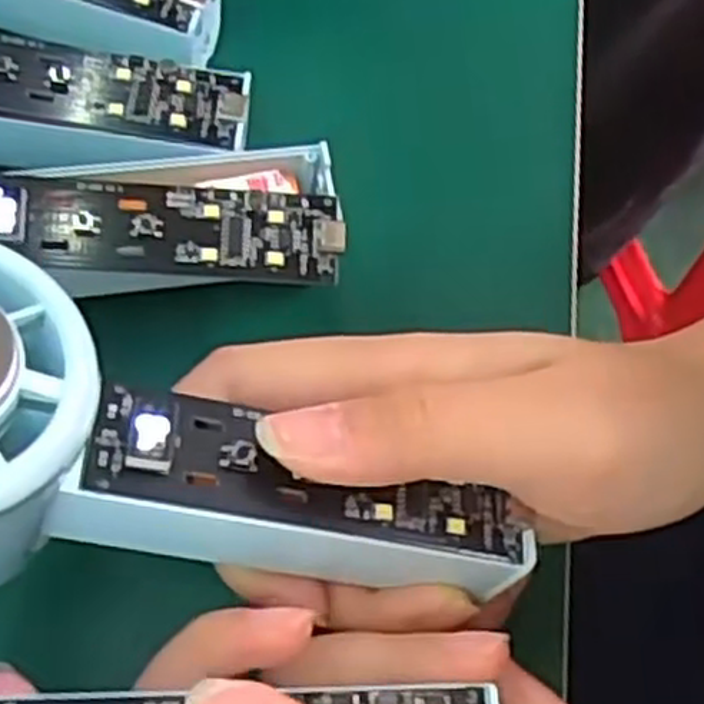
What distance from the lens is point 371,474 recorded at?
0.641 ft

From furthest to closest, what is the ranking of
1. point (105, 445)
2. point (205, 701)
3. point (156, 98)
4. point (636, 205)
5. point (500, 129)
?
point (636, 205), point (500, 129), point (156, 98), point (105, 445), point (205, 701)

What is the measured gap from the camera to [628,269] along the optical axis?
0.93 meters

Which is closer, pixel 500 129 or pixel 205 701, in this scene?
pixel 205 701

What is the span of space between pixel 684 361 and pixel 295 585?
0.327ft

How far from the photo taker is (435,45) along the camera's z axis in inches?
17.52

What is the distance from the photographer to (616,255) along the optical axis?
918mm

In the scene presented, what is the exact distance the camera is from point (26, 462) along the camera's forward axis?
17.3 centimetres

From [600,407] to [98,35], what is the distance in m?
0.18

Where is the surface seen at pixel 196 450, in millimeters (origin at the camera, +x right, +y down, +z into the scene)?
(-31, 20, 201)

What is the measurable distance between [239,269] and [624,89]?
484mm

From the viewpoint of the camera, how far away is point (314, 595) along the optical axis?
22.2 cm

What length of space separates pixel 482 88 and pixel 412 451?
316 mm

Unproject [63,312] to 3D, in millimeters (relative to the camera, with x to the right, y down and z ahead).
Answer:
(-55, -7, 190)

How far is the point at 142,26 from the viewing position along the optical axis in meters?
0.28

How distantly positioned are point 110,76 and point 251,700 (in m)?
0.17

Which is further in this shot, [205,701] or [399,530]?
[399,530]

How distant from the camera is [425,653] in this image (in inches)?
7.99

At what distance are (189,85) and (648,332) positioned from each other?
750mm

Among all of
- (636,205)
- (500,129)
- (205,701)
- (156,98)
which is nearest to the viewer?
(205,701)

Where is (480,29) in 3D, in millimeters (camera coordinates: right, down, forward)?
(55, -139, 440)

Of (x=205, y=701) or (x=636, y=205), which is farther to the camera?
(x=636, y=205)

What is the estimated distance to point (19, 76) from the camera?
26.3cm
